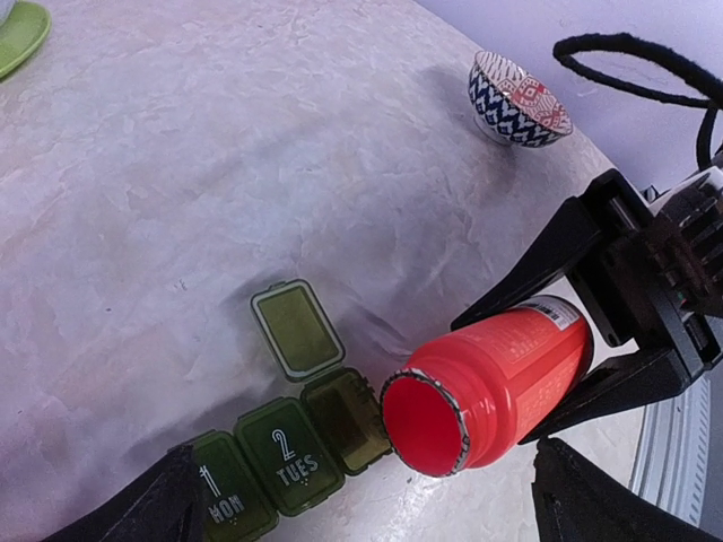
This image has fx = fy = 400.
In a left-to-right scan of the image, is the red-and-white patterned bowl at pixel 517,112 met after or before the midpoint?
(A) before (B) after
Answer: B
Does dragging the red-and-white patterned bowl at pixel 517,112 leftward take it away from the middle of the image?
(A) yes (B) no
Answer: B
